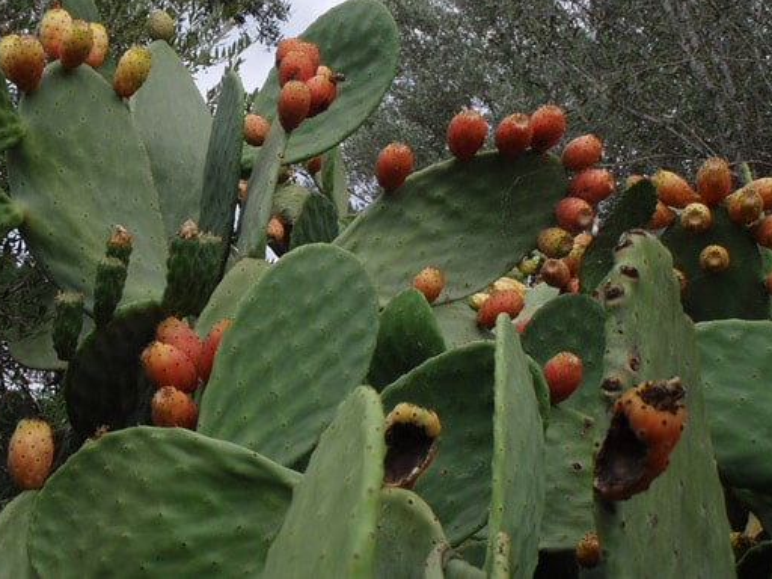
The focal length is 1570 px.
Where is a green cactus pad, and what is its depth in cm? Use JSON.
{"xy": [86, 184], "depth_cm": 177.6}
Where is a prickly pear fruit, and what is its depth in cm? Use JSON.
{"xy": [640, 439], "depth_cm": 111.1}
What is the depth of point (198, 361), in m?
1.526
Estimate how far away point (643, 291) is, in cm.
124.6
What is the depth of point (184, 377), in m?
1.497
